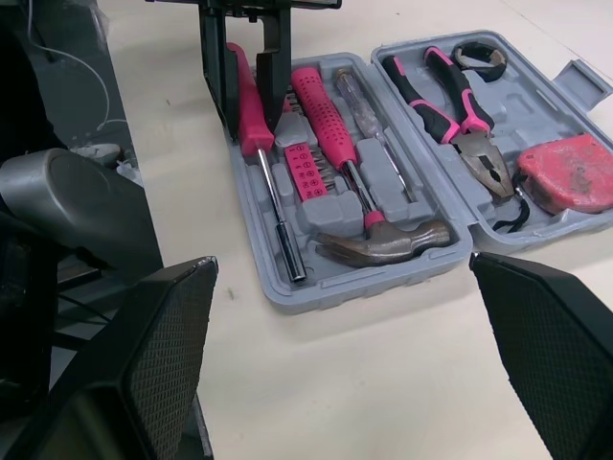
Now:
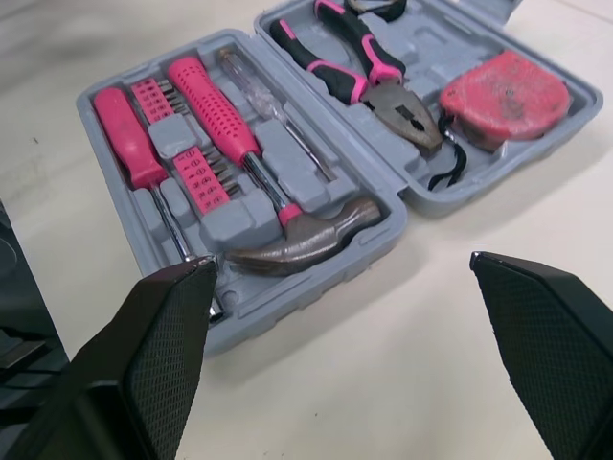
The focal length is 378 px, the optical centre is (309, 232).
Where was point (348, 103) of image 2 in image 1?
[439, 141]
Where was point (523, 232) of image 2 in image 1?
hidden
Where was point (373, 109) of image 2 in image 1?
[459, 152]
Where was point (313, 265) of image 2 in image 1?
[388, 264]
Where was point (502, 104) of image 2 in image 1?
[572, 177]
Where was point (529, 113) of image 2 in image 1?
[594, 191]
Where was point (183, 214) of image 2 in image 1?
[287, 195]
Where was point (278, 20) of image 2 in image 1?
[392, 56]
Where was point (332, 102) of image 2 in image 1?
[427, 137]
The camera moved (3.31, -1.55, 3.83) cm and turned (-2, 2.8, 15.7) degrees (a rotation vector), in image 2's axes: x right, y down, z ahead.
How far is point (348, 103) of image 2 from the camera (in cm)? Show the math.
Match in image 1: (439, 141)
Lens distortion: small
Corrected for the turn = (439, 141) rotated by (2, -2.8, -15.7) degrees = (389, 99)
Disparity in x = 389 − 348 = 41 px
Pixels from centre = 389 − 309 = 80 px
Depth = (focal length × move right − pixels from centre × move ahead) ÷ disparity = (378 × 3.31 − 80 × 3.83) ÷ 41 = (1251.18 − 306.4) ÷ 41 = 944.78 ÷ 41 = 23.0 cm
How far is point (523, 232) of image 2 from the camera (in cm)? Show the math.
Match in image 1: hidden, so can't triangulate
Estimated depth ≈ 18.5 cm
